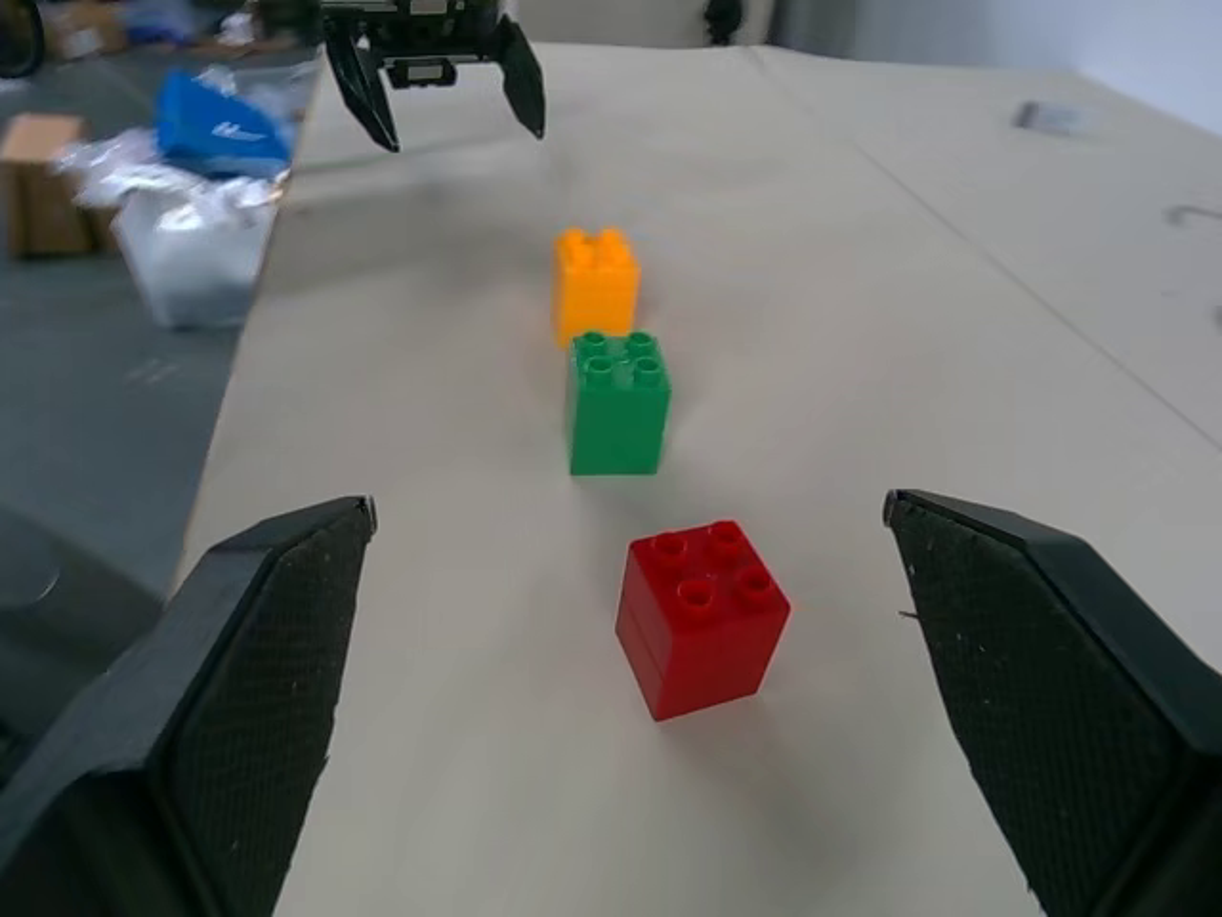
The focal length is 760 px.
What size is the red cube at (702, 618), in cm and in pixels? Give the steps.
Real size: about 4.8 cm
Edges: (677, 532), (727, 700)
Apparent size = sqrt((727 - 677)^2 + (700 - 532)^2) = 175 px
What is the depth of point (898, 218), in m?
0.474
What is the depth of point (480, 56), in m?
0.389
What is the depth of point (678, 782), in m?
0.190
